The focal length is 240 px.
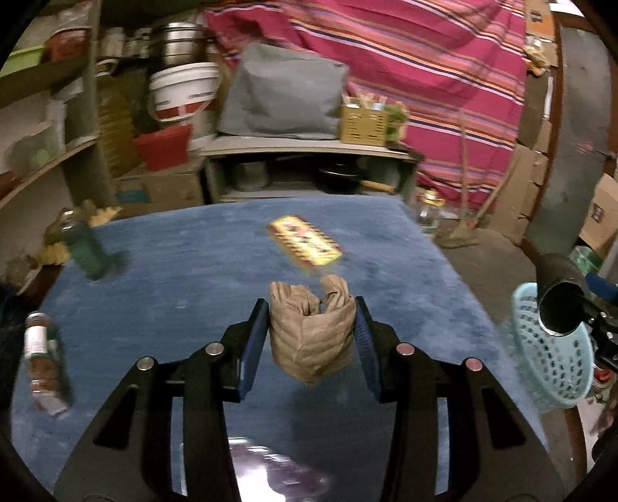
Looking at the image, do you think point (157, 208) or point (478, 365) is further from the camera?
point (157, 208)

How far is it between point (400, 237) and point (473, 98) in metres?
1.268

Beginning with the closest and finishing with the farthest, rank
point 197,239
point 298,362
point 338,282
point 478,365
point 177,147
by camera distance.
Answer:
1. point 478,365
2. point 298,362
3. point 338,282
4. point 197,239
5. point 177,147

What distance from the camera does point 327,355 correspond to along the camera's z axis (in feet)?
0.326

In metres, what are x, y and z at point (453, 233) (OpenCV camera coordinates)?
(0.856, -0.075, 1.230)

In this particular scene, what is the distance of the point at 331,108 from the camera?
27.48 inches

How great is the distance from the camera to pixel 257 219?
1.341ft

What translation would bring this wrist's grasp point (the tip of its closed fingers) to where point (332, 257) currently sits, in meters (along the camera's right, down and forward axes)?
(0.031, -0.020, 0.187)

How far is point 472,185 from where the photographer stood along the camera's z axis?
121.6cm

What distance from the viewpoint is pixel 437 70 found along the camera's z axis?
822 mm

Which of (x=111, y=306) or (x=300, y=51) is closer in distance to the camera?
(x=111, y=306)

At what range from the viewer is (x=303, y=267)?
32.5 cm

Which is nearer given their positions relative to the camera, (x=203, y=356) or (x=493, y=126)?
(x=203, y=356)

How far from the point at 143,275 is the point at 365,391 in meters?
0.337

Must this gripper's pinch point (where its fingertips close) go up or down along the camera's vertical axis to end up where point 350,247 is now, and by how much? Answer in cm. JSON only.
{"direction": "up", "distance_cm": 3.3}

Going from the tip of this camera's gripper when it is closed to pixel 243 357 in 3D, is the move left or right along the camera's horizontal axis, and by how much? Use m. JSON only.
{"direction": "left", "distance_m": 0.022}

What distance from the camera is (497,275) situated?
1029mm

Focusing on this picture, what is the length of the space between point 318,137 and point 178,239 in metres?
0.596

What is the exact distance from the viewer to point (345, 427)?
16.1 cm

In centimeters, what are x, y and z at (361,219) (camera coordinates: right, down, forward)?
(9.4, -4.8, 42.1)

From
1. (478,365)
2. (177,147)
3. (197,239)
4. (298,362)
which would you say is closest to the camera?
(478,365)

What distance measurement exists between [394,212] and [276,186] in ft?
1.905

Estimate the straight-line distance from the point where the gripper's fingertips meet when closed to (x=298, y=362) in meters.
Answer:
0.038

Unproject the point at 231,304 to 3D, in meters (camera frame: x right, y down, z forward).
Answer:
(-0.094, 0.071, 0.273)

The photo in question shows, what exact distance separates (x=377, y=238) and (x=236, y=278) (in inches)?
8.92

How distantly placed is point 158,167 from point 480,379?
86.9 centimetres

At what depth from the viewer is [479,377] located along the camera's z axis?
0.172 ft
